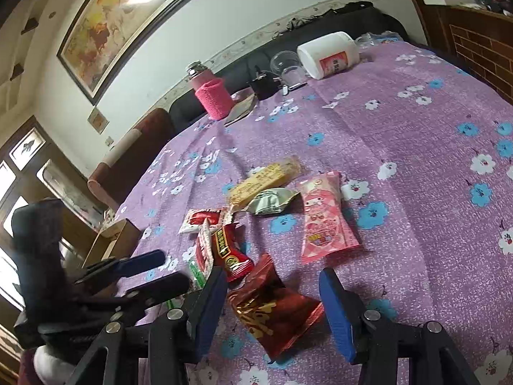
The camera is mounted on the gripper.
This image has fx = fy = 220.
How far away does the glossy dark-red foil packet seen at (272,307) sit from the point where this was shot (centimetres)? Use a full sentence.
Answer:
Relative to the camera, the glossy dark-red foil packet seen at (272,307) sits at a depth of 12.1 centimetres.
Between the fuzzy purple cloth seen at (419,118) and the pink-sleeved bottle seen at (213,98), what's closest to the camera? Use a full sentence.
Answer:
Measured from the camera, the closer of the fuzzy purple cloth seen at (419,118) and the pink-sleeved bottle seen at (213,98) is the fuzzy purple cloth.
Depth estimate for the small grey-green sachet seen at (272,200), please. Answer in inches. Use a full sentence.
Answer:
Along the camera's viewing axis, the small grey-green sachet seen at (272,200) is 7.8 inches out.
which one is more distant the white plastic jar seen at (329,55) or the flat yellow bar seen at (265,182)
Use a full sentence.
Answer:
Measured from the camera, the farther of the white plastic jar seen at (329,55) and the flat yellow bar seen at (265,182) is the white plastic jar.
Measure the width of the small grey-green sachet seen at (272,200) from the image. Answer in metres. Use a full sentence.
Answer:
The span of the small grey-green sachet seen at (272,200) from edge to edge is 0.024 metres.
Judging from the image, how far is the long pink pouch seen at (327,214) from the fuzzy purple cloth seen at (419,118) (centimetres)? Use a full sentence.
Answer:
The distance of the long pink pouch seen at (327,214) from the fuzzy purple cloth seen at (419,118) is about 16.0 centimetres.
